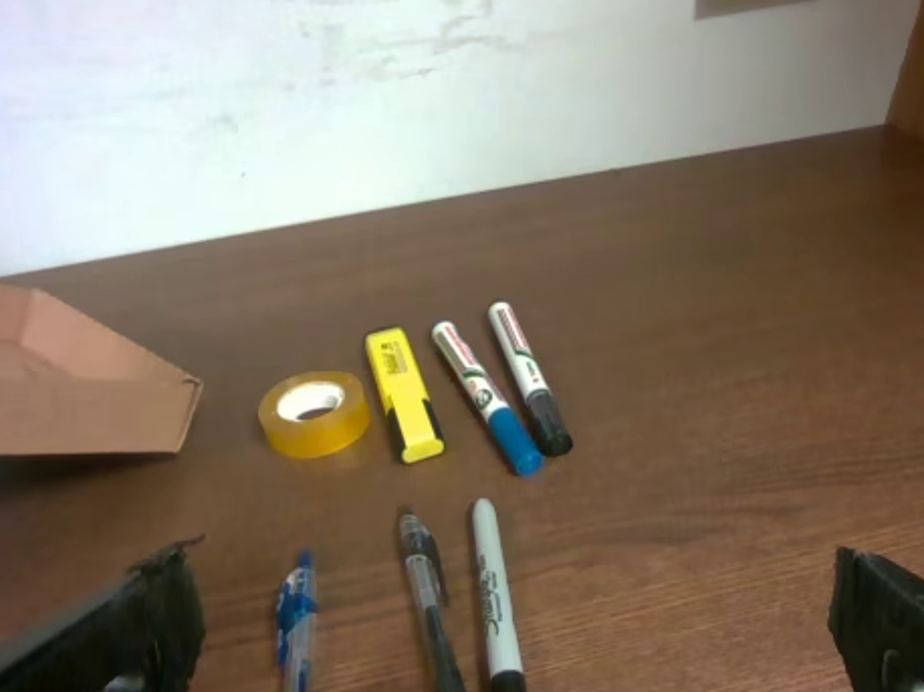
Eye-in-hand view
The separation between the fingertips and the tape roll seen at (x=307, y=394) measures 301 mm.
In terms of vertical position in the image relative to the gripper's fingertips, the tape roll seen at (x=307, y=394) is further up.
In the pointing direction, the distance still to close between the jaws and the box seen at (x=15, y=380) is 175 mm.
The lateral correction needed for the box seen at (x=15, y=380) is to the left.
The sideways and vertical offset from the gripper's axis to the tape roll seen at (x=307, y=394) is 123 mm to the left and 108 mm down.
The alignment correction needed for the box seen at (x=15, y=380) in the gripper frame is 220 mm to the left and 59 mm down.
